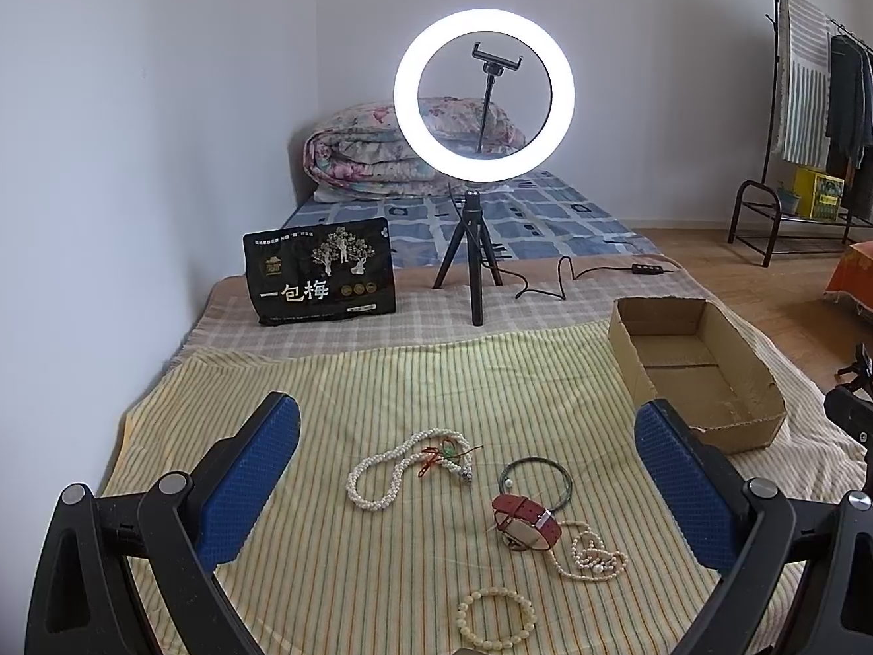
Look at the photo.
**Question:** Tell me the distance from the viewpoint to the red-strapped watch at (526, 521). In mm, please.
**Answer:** about 276 millimeters

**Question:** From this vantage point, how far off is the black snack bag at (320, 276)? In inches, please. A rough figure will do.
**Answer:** about 24 inches

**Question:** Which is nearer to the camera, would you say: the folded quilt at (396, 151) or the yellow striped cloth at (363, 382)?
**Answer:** the yellow striped cloth

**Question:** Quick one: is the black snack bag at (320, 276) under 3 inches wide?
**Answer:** no

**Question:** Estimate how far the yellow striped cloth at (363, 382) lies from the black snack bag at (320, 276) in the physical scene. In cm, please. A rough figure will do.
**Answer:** about 20 centimeters

